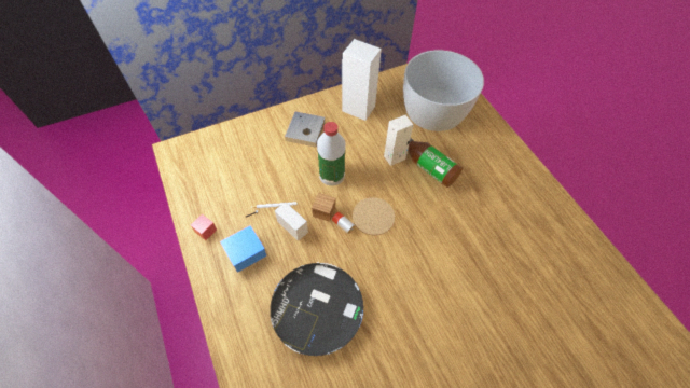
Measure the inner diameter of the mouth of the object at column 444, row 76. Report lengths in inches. 7.6 inches.
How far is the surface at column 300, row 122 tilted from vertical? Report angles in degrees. 90 degrees.
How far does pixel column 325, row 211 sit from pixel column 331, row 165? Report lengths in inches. 4.2 inches.
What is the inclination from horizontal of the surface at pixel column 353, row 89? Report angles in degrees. 90 degrees.
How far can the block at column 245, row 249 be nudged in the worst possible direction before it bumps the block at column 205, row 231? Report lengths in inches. 1.9 inches.
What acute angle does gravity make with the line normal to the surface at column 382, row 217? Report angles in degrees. 0 degrees.
